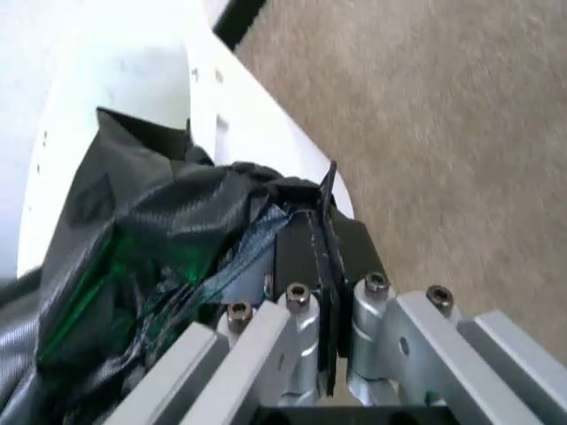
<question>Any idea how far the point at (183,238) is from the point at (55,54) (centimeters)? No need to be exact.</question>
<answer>46 centimeters</answer>
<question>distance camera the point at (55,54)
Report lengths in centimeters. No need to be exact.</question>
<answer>42 centimeters</answer>
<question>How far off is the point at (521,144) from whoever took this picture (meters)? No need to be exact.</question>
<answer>0.26 meters</answer>
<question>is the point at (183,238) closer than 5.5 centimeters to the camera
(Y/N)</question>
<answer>N</answer>
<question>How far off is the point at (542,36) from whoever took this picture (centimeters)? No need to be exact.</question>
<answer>26 centimeters</answer>
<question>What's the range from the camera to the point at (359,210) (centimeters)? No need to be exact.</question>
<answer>35 centimeters</answer>
